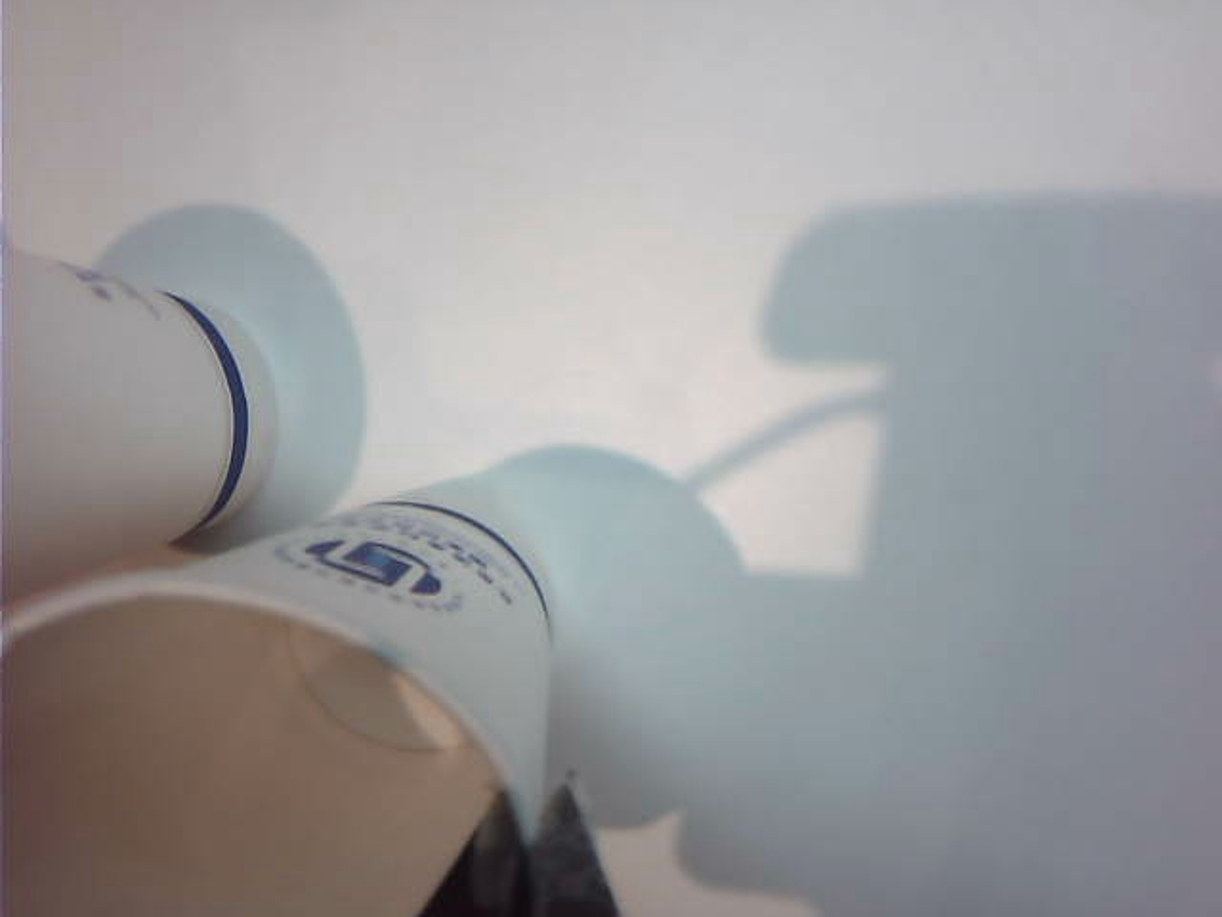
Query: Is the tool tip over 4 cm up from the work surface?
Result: yep
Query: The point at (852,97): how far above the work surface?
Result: about 0.0 cm
